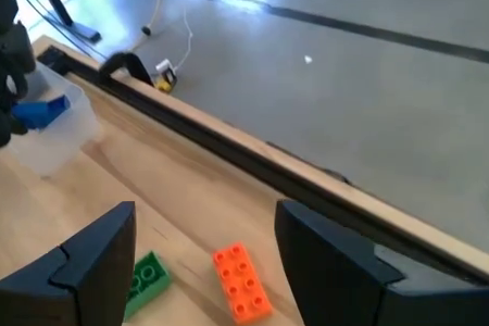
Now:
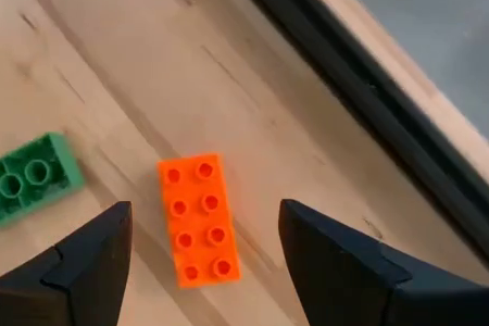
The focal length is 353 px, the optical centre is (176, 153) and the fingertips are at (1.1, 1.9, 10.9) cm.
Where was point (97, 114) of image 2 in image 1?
[175, 244]
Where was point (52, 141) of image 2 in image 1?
[154, 254]
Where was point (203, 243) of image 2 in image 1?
[243, 289]
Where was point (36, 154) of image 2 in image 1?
[146, 263]
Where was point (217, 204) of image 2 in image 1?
[246, 267]
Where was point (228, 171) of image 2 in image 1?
[249, 251]
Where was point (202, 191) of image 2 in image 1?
[237, 262]
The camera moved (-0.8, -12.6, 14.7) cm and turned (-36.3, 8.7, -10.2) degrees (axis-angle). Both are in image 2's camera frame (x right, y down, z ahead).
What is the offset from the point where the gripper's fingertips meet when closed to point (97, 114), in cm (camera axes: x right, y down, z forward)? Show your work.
Same point in image 1: (175, 244)
Lens distortion: small
Without the rotation = (175, 244) rotated by (36.3, -8.7, 10.2) degrees = (122, 5)
Disparity in y = 5 - 114 = -109 px
Pixels from centre = 5 - 153 = -148 px
Depth = (focal length × move down - pixels from centre × move ahead) / disparity = (353 × (-12.6) - (-148) × 14.7) / (-109) = (-4447.8 - (-2175.6)) / (-109) = -2272.2 / (-109) = 20.8 cm
Right of the camera = (x - centre x) × depth / focal length = (97 - 176) × 20.8 / 353 = -4.7 cm
Down from the camera = (y - centre y) × depth / focal length = (114 - 153) × 20.8 / 353 = -2.3 cm
Offset = (right, down, depth) - fingertips = (-4.7, -2.3, 20.8) - (1.1, 1.9, 10.9) = (-5.8, -4.2, 9.9) cm
Is that point where the fingertips would close? no
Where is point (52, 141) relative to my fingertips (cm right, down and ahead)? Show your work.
Same point in image 1: (154, 254)
Lens distortion: small
Without the rotation = (154, 254) rotated by (36.3, -8.7, 10.2) degrees = (99, 11)
Disparity in y = 11 - 141 = -130 px
Pixels from centre = 11 - 153 = -142 px
Depth = (focal length × move down - pixels from centre × move ahead) / disparity = (353 × (-12.6) - (-142) × 14.7) / (-130) = (-4447.8 - (-2087.4)) / (-130) = -2360.4 / (-130) = 18.2 cm
Right of the camera = (x - centre x) × depth / focal length = (52 - 176) × 18.2 / 353 = -6.4 cm
Down from the camera = (y - centre y) × depth / focal length = (141 - 153) × 18.2 / 353 = -0.6 cm
Offset = (right, down, depth) - fingertips = (-6.4, -0.6, 18.2) - (1.1, 1.9, 10.9) = (-7.5, -2.5, 7.3) cm
Is that point where the fingertips would close? no
